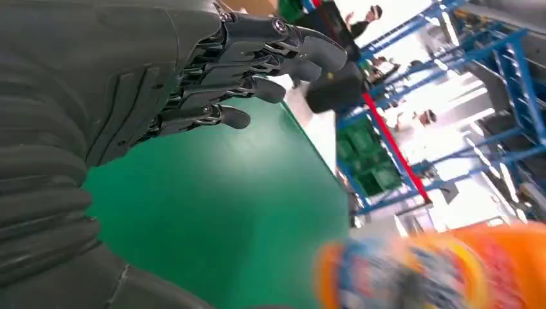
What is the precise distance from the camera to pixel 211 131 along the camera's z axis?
518 mm

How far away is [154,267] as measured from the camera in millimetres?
310

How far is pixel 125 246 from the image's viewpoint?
0.294 meters
